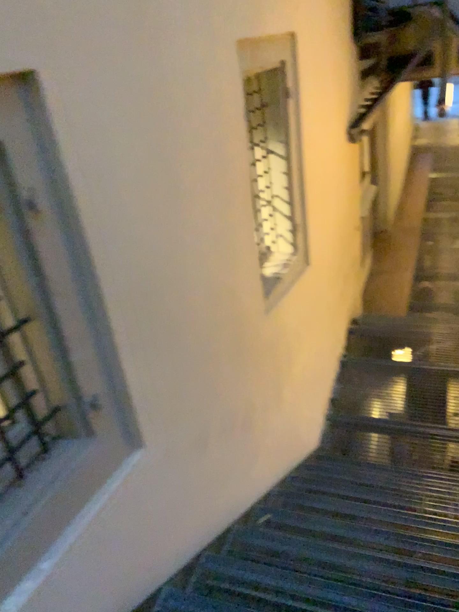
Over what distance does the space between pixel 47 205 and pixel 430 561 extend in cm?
213

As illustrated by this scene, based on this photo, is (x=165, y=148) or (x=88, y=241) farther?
(x=165, y=148)

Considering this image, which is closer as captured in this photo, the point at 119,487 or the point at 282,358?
the point at 119,487

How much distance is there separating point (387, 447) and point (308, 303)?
4.26 ft

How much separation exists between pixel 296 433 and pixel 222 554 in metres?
1.73

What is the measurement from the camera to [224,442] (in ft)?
8.69

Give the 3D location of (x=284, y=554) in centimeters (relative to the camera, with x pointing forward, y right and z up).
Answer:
(233, 25, -116)

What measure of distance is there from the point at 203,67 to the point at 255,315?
1.37 m

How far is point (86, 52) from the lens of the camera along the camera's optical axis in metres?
1.50

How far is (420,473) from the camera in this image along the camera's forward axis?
11.8 ft

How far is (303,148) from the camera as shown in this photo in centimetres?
376

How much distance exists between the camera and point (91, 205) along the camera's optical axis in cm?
158

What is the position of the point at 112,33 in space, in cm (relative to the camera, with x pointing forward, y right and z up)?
(159, -36, 83)

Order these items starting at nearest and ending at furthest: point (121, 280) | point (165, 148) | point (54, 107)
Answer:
point (54, 107) < point (121, 280) < point (165, 148)

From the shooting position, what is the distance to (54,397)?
5.57ft

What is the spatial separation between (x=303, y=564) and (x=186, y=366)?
1.00 m

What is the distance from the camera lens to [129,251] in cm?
177

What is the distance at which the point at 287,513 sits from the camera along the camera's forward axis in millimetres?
2836

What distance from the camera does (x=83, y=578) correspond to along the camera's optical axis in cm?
159

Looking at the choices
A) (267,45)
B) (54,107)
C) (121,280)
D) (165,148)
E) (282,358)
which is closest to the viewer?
(54,107)

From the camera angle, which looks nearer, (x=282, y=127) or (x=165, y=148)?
(x=165, y=148)

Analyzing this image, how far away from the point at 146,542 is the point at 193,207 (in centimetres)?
134

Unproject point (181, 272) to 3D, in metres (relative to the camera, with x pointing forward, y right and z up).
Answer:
(2.12, -0.19, 0.11)
